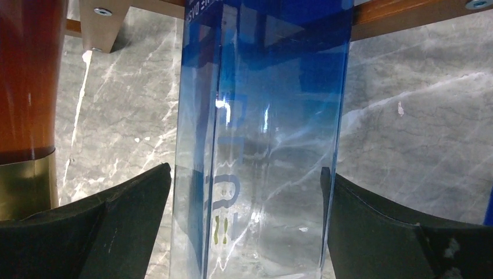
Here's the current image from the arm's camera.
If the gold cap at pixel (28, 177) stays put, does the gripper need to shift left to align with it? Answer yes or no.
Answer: Yes.
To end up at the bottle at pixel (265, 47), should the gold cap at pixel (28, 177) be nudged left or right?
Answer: Right.
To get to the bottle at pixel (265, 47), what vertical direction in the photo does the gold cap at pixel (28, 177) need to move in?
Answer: Up.
